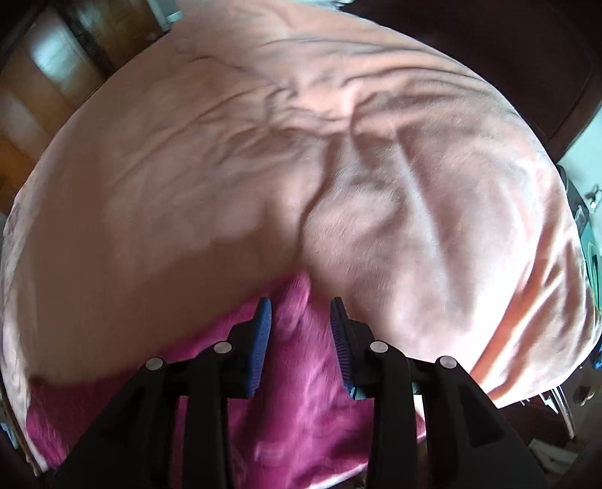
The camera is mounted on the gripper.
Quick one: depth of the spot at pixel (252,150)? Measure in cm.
Approx. 25.2 cm.
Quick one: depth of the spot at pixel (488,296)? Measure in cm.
Approx. 18.3 cm.
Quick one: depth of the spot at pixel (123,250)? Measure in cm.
Approx. 23.8 cm.
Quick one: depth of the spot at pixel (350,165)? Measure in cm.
Approx. 22.7 cm.
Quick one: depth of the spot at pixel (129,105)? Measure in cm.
Approx. 31.9 cm.
